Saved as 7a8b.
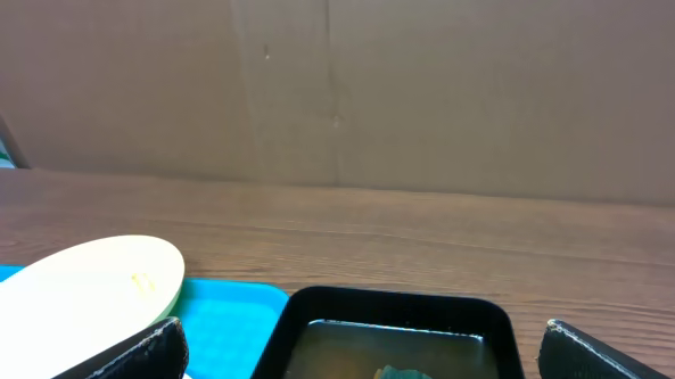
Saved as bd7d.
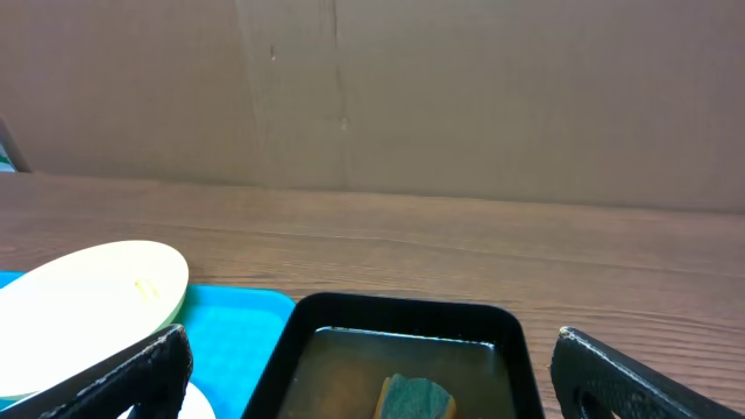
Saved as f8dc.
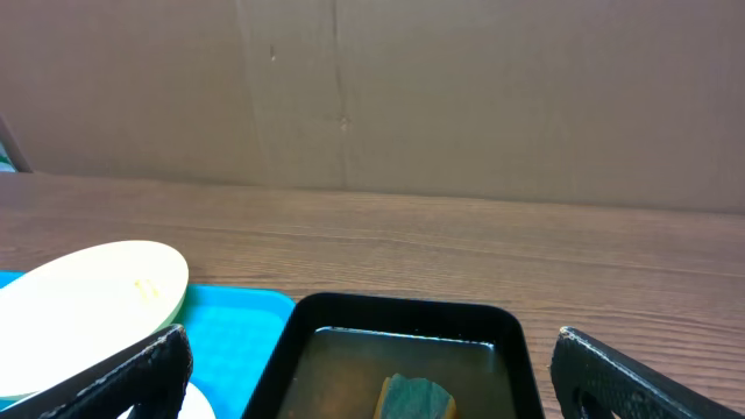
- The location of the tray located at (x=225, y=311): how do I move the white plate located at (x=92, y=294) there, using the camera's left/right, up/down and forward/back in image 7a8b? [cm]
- Right by 14.4 centimetres, down by 1.3 centimetres and back by 1.2 centimetres
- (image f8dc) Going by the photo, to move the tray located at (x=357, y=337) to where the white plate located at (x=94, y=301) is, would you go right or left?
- Left
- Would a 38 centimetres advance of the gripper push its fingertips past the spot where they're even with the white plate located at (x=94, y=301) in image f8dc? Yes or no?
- Yes
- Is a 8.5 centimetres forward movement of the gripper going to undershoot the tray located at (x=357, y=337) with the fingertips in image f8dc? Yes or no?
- Yes
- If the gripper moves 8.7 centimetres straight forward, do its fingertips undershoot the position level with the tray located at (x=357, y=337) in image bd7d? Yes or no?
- Yes
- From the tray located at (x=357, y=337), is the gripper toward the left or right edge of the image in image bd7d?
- Right
